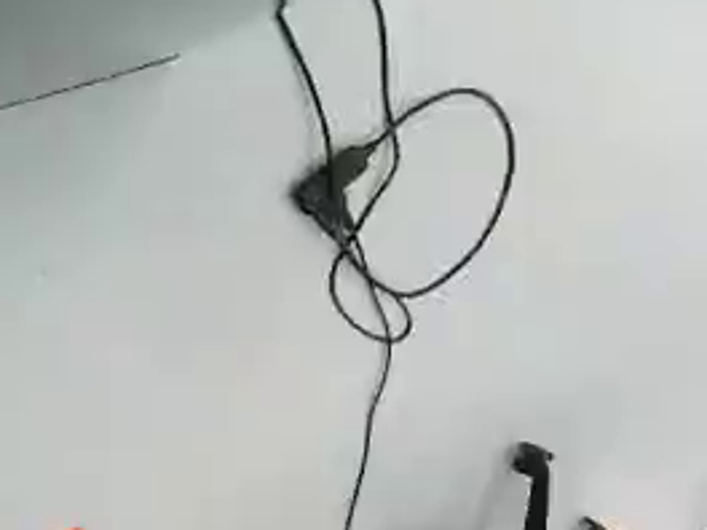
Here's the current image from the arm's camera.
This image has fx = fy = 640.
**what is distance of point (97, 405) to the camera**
About 859 mm

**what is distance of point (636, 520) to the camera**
About 1520 mm

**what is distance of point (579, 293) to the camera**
About 1266 mm

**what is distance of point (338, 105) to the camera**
About 970 mm

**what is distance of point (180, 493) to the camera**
About 935 mm

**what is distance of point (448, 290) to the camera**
About 1116 mm

